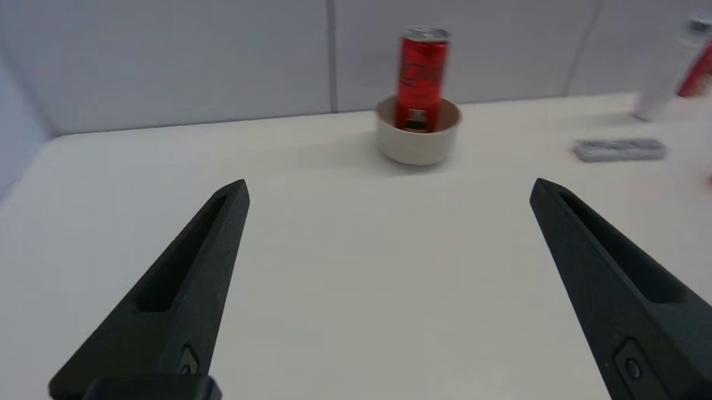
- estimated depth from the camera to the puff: No puff in view
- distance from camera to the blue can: Not found
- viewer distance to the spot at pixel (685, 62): 522 mm
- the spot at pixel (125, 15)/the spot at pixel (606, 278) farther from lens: The spot at pixel (125, 15)
